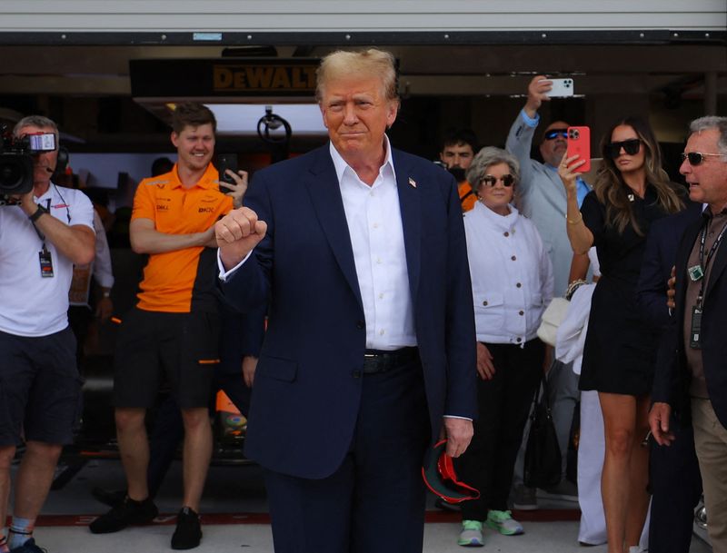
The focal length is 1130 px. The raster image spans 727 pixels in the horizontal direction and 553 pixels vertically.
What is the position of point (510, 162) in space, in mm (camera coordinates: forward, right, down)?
(5770, 748, -579)

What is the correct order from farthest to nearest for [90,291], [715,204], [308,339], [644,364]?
[90,291] > [644,364] > [715,204] > [308,339]

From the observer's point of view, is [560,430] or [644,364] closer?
[644,364]

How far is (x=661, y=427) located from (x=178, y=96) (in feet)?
16.8

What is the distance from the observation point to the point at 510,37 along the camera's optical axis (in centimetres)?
553

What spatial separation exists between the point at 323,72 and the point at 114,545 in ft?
10.2

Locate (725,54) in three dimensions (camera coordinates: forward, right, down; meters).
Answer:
(9.34, 2.99, -1.84)

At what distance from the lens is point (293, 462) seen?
10.4 feet

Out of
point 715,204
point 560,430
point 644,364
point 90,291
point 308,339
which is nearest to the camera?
point 308,339

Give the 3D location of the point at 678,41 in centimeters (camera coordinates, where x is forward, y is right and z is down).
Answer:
(562, 156, -117)

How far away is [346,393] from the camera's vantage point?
10.4 feet

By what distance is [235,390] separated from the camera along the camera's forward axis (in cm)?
573

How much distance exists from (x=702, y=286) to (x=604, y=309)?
96 cm

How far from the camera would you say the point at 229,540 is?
5508mm

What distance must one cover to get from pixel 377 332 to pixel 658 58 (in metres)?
6.74

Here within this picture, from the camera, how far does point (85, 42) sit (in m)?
5.51

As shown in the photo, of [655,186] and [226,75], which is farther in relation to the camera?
[226,75]

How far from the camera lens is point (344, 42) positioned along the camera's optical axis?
18.0ft

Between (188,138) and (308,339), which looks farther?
(188,138)

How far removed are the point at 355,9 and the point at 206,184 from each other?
1.15 meters

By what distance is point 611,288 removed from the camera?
16.2ft

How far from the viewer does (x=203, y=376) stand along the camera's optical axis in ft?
18.2

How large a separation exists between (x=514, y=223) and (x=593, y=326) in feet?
3.14
